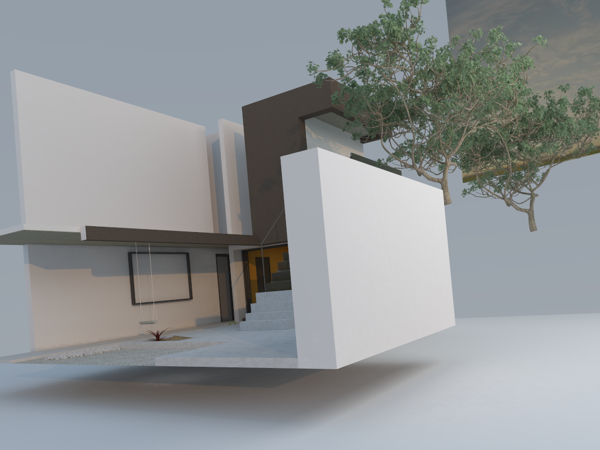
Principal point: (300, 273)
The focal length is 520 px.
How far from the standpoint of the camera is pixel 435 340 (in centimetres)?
1226

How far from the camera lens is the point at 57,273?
36.2 ft

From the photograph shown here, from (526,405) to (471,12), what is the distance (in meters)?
21.6

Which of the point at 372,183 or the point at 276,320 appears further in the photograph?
the point at 276,320

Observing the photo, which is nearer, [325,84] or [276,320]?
[276,320]

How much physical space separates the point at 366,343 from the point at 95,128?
926cm

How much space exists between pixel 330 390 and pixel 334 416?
1.51 m

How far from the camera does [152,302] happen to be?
12965 millimetres

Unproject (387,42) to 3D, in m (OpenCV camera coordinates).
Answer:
(1.50, -3.99, 8.91)

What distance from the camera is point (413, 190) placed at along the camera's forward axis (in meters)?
7.80

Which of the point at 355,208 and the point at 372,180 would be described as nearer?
the point at 355,208

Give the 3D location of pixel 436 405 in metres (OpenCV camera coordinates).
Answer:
(1.62, 1.55, 6.12)

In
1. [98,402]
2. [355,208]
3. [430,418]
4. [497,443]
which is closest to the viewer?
[497,443]

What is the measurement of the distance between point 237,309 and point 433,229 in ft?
24.7

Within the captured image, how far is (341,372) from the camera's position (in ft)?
29.3

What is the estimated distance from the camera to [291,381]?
846 centimetres

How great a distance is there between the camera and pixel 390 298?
675 centimetres

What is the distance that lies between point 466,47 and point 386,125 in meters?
2.16

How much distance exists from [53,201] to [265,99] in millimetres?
5821

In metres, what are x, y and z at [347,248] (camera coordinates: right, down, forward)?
(0.54, -0.29, 5.87)

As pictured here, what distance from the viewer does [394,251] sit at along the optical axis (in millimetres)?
6999

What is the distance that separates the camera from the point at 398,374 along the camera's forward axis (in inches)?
326

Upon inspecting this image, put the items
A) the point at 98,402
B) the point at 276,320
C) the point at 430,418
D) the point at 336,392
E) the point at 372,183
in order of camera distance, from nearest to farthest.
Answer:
the point at 430,418 < the point at 372,183 < the point at 336,392 < the point at 98,402 < the point at 276,320
